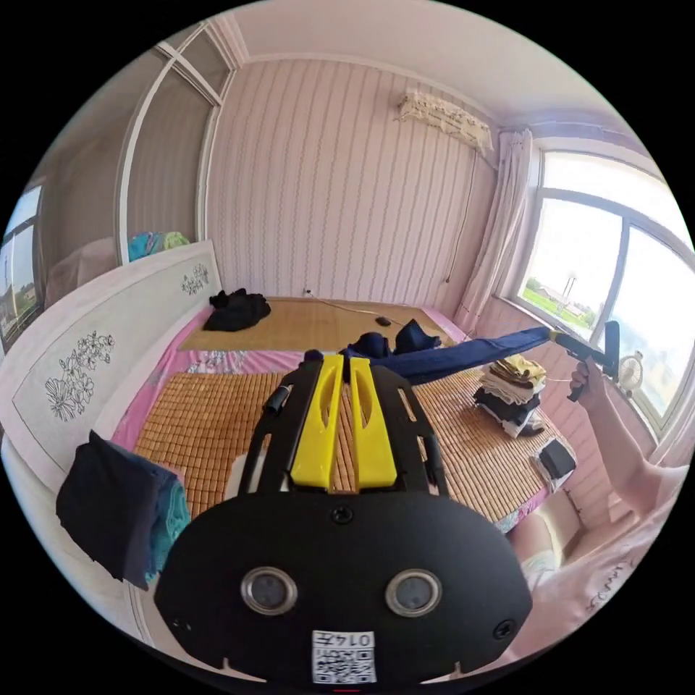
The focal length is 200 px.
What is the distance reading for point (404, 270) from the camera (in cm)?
214.4

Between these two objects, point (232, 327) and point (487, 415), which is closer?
point (487, 415)

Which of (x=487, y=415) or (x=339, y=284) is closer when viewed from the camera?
(x=487, y=415)

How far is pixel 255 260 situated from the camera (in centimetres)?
172.7

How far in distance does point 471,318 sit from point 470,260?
2.426ft

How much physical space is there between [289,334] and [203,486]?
109.0 cm

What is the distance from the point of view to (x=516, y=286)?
6.077 feet

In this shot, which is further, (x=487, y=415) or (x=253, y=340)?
(x=253, y=340)

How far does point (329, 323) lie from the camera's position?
1642 millimetres

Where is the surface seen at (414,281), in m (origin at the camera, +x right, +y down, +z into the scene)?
(0.761, -0.855, 2.247)

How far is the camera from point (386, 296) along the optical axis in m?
2.296

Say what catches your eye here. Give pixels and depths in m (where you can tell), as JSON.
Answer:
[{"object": "window", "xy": [615, 289]}, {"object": "dark blue shirt", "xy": [463, 356]}, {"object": "bed", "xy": [203, 427], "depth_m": 0.678}]

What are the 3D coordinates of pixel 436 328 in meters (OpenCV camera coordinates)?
(0.864, -0.256, 1.930)

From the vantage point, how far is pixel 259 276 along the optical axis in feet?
6.010

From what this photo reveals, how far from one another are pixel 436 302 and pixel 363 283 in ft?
3.380

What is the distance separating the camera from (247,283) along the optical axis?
1.840 meters

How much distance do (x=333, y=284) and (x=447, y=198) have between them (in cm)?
161.6

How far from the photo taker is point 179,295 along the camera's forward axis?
1.092m
